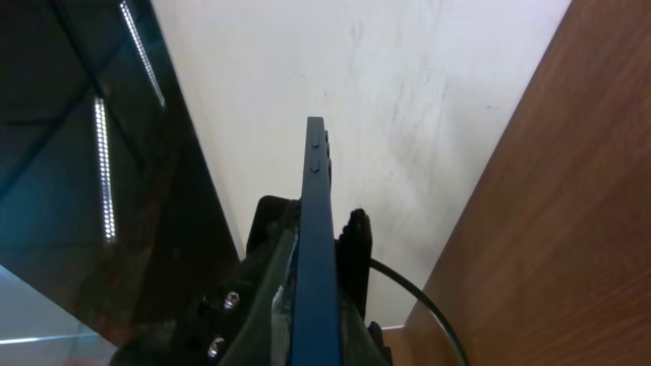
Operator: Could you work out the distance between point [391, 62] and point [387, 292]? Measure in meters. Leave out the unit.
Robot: 0.543
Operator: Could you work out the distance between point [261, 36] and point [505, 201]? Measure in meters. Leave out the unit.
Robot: 0.360
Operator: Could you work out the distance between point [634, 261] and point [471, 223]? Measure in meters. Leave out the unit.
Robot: 0.259
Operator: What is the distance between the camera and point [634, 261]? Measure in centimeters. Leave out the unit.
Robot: 26.4
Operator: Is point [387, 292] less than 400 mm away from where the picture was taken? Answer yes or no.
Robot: no
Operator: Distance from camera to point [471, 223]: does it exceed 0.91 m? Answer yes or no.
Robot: no
